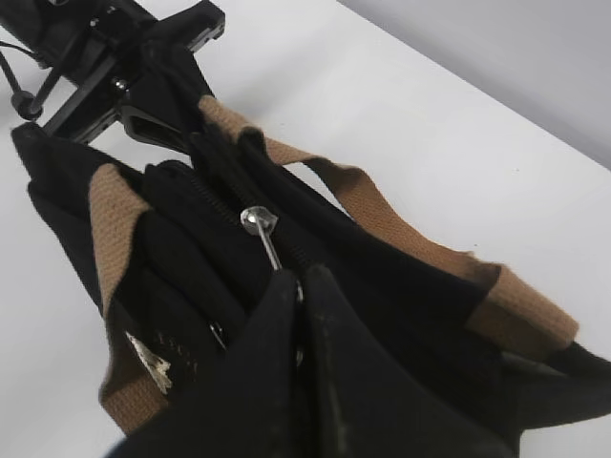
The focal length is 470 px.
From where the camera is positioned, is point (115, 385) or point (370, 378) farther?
point (115, 385)

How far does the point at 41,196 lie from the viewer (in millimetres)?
195

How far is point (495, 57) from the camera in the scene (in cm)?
41.4

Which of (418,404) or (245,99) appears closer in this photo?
(418,404)

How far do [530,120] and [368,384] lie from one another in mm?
413

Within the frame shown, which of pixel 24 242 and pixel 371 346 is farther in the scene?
pixel 24 242

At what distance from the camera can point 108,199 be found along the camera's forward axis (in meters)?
0.168

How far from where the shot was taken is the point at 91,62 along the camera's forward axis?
25.0cm

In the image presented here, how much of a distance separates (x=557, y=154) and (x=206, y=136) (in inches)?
12.30

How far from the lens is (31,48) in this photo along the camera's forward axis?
0.864 ft

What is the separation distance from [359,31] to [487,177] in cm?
19.2

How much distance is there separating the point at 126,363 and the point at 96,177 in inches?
4.40

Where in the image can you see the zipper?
(260, 220)

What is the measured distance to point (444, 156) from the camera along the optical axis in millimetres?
383

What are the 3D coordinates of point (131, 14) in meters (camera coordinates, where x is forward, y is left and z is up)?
(0.250, 0.094, 0.105)

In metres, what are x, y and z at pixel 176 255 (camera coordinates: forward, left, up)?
(0.168, 0.047, -0.015)

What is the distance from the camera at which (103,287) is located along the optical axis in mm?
190

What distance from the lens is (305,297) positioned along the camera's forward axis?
0.340ft
